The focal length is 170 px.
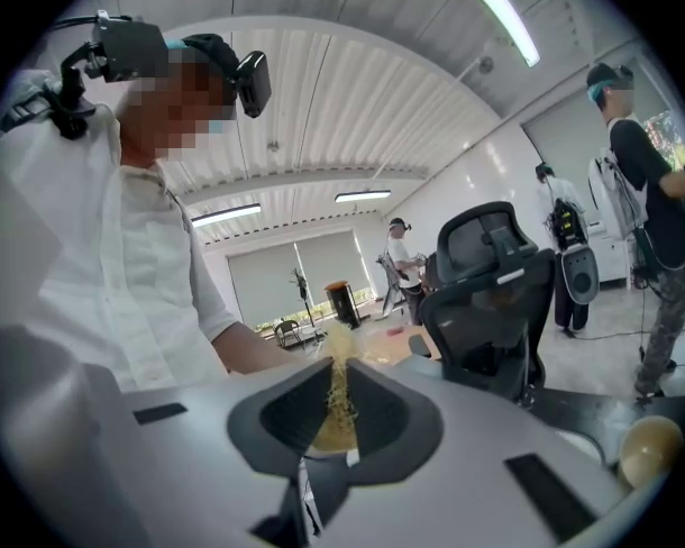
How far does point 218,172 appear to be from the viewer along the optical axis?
1673mm

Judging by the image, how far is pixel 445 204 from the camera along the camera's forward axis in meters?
3.010

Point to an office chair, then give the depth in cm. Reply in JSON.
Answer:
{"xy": [492, 284], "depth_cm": 37.1}

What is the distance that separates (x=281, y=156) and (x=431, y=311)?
2.375 m

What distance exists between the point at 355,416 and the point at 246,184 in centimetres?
268.4

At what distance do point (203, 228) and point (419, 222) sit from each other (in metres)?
4.609

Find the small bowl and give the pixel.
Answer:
[651,448]

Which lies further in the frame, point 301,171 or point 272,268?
point 272,268

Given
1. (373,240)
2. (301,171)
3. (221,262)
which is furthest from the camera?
(373,240)

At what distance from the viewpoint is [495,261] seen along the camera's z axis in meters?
0.359

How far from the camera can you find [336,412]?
0.311ft

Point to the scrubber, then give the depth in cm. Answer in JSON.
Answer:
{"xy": [338, 396], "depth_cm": 9.7}

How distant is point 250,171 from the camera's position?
6.241ft

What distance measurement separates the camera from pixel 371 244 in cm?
444.1

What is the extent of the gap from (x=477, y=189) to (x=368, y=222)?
8.966 feet

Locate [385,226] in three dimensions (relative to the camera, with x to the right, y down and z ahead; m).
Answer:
(1.218, -1.347, 4.601)

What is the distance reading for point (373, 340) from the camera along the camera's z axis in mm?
1733

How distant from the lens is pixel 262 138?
1471mm

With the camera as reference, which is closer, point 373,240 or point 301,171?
point 301,171

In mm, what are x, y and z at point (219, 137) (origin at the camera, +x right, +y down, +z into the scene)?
(-1255, -1393, 1222)
